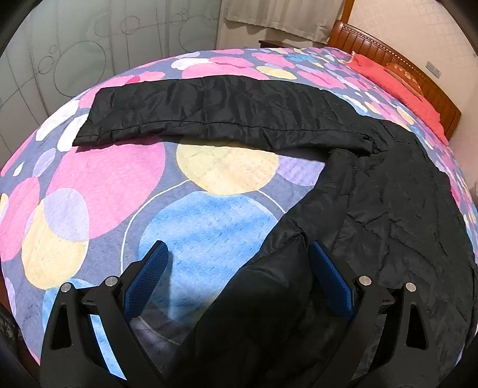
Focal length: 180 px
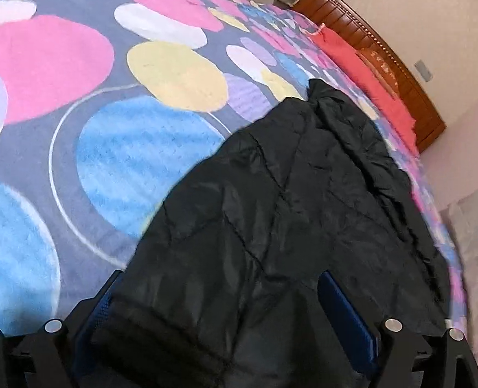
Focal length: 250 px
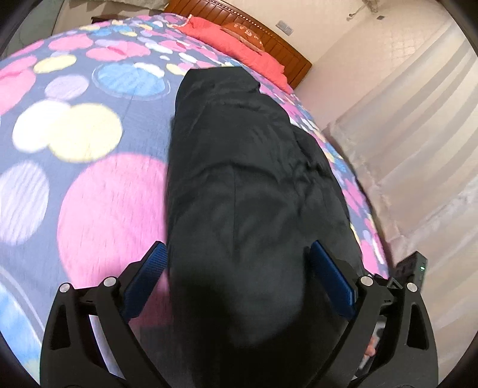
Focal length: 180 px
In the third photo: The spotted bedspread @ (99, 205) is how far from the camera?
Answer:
Somewhere near 4.8 in.
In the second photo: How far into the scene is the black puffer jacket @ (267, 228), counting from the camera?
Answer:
It's about 5.7 in away.
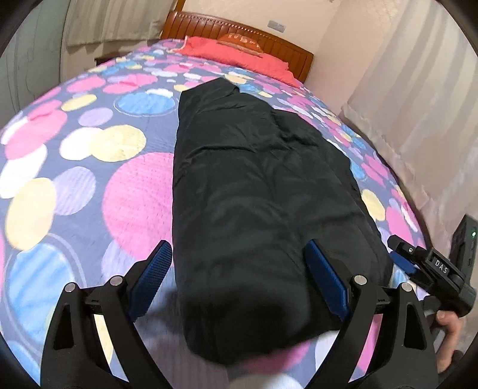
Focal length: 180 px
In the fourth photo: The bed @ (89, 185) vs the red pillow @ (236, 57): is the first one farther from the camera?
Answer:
Nope
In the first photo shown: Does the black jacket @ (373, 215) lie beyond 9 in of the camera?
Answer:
Nope
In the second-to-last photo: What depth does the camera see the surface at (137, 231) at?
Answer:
Approximately 5.4 in.
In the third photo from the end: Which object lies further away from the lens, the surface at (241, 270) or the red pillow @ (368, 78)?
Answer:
The red pillow @ (368, 78) is further.
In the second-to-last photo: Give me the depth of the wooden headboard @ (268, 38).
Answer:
About 45.8 in.
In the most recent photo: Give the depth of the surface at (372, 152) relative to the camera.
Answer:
I'd estimate 28.3 in.
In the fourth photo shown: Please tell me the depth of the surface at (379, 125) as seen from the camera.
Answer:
Depth: 27.2 in.
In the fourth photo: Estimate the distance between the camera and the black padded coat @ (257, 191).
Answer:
About 5.5 in from the camera.
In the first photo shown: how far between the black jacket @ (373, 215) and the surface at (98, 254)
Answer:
Just about 8.8 in.
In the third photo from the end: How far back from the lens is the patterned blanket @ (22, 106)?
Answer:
3.8 in.
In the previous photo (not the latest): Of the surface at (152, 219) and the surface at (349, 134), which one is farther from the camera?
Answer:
The surface at (349, 134), by depth.
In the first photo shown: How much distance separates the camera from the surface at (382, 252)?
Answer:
I'd say 4.3 in.
